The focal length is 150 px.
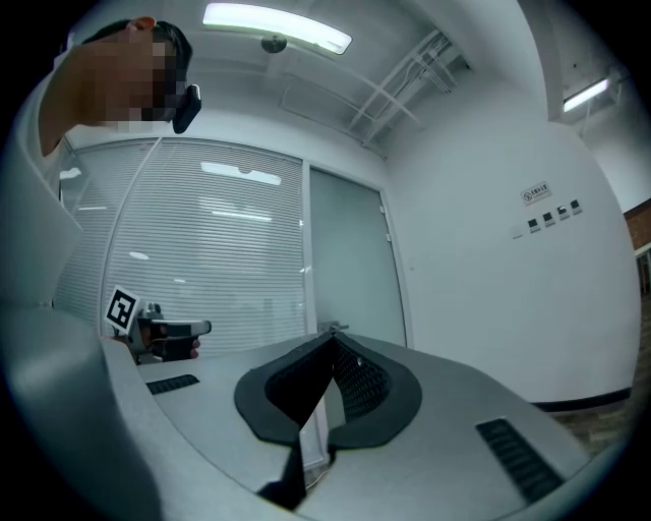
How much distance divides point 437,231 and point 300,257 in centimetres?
132.7

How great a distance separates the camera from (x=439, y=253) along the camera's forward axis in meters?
1.28

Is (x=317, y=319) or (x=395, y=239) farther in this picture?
(x=395, y=239)

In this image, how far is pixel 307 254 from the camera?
981 mm

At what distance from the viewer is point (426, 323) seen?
1273 millimetres

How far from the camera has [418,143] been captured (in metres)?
1.54

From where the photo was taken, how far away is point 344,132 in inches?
70.19

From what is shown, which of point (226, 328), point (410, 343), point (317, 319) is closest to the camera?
point (226, 328)

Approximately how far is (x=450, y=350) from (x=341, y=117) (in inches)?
126.69

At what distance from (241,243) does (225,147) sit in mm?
816

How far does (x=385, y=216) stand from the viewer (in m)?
1.64

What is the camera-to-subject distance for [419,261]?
146.0cm

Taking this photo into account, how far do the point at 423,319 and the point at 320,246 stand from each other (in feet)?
3.97

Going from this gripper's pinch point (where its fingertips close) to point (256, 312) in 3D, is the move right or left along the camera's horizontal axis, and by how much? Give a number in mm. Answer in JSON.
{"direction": "left", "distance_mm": 371}

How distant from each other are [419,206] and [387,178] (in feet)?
2.22

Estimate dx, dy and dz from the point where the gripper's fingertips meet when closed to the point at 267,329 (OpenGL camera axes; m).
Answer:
(-0.321, -0.329, -0.643)

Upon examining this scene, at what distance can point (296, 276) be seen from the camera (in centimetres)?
91.2

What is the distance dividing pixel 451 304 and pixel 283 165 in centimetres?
185.3

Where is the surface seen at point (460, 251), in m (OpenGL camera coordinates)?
(1.162, 0.053, -1.111)

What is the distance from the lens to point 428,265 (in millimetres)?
1365

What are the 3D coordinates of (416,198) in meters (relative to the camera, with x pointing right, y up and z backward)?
(1.009, 0.674, -1.557)

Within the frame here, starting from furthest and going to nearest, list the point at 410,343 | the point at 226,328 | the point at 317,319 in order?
the point at 410,343 → the point at 317,319 → the point at 226,328

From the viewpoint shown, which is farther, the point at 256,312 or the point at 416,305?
the point at 416,305

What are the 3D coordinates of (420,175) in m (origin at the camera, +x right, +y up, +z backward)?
(1.080, 0.964, -1.517)

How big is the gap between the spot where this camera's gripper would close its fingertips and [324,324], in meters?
0.92

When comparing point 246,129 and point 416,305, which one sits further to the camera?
point 416,305

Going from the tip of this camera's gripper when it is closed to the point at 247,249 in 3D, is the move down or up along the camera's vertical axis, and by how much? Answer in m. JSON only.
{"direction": "up", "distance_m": 0.099}
